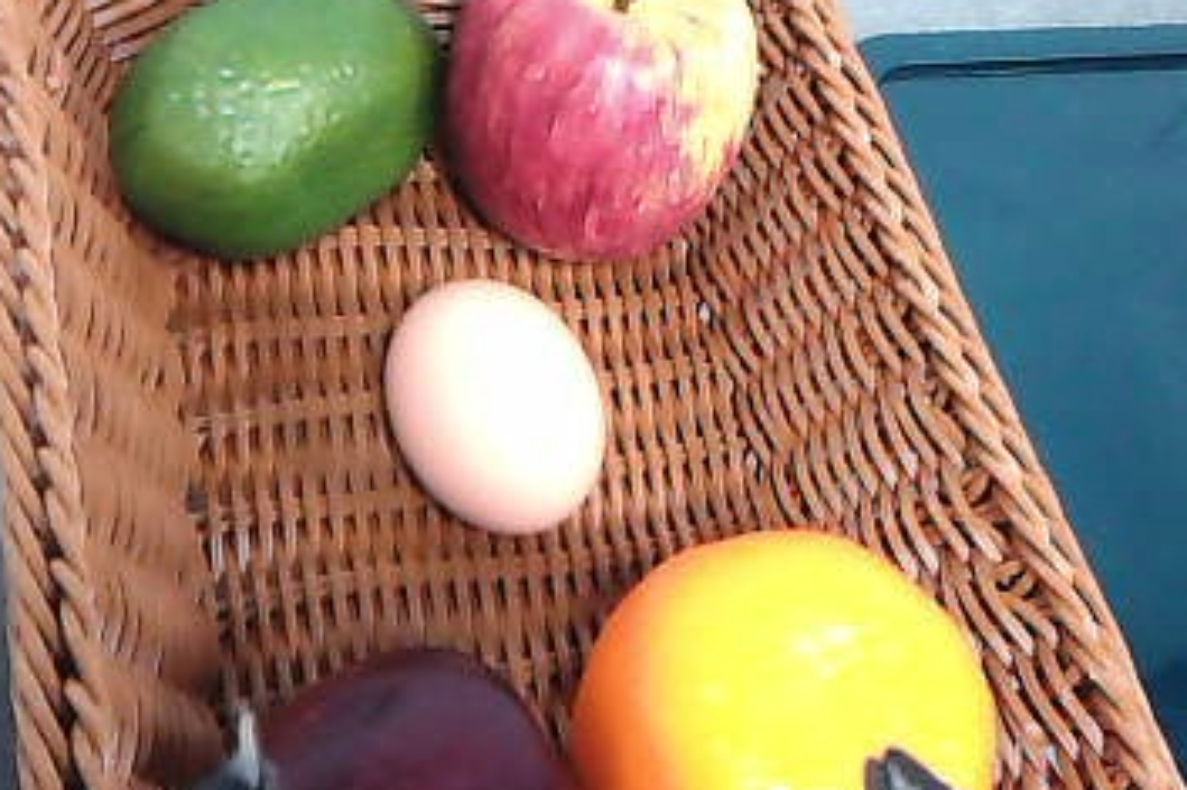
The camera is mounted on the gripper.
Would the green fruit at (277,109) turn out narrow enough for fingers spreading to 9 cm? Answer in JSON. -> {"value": true}
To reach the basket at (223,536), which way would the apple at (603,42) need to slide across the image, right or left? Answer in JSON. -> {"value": "left"}
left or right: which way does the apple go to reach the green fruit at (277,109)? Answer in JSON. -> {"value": "left"}
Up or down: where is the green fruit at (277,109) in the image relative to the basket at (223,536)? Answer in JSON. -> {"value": "up"}
